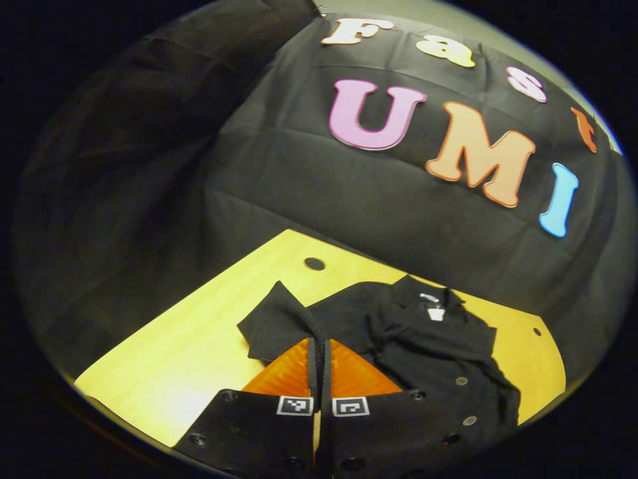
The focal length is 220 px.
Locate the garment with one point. (423, 339)
